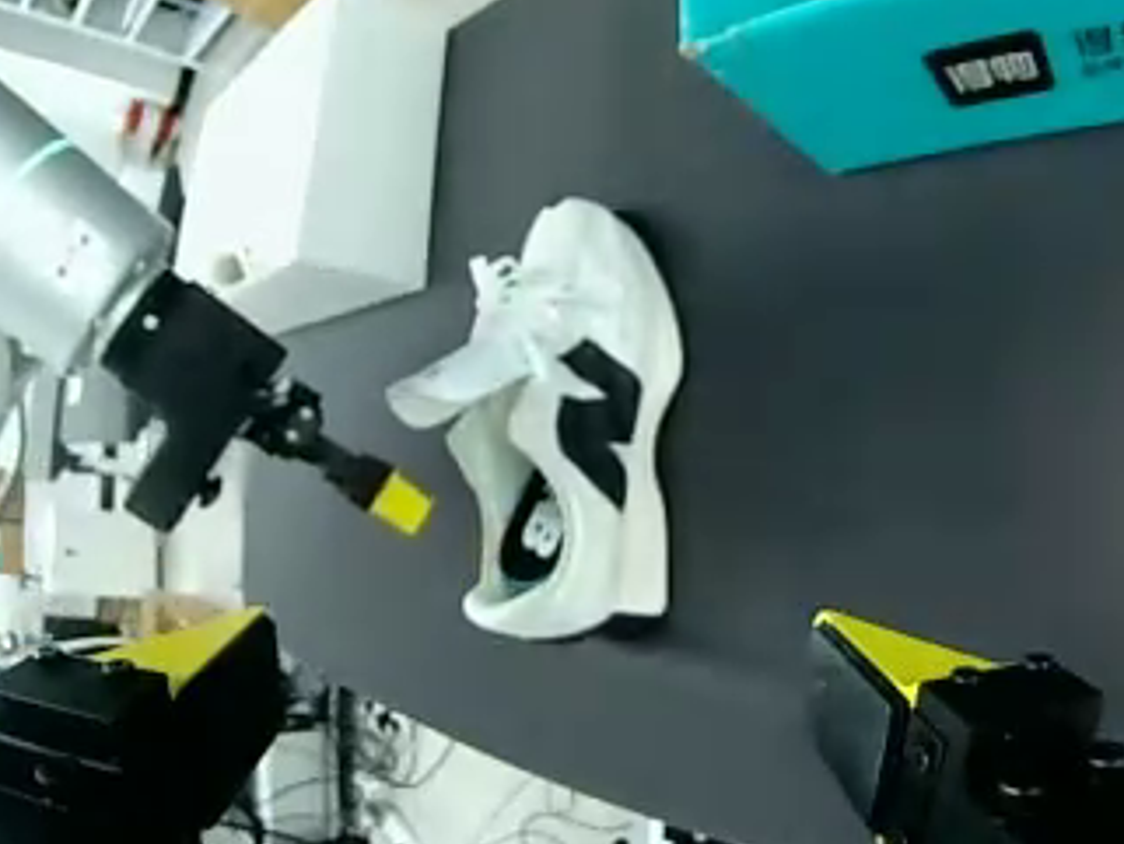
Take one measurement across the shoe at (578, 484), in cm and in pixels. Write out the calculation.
Actual span ≈ 24.5 cm
Endpoints: (497, 262), (627, 617)
Apparent span = √((627 − 497)² + (617 − 262)²) = 378 px
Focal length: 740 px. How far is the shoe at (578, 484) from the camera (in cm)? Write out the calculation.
Distance = focal length × actual span ÷ apparent span = 740 × 24.5 ÷ 378 = 48.0 cm
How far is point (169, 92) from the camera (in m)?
4.640
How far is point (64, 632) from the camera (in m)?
3.665
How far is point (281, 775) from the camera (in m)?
1.777
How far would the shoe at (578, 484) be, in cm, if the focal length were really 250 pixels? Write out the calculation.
Distance = focal length × actual span ÷ apparent span = 250 × 24.5 ÷ 378 = 16.2 cm
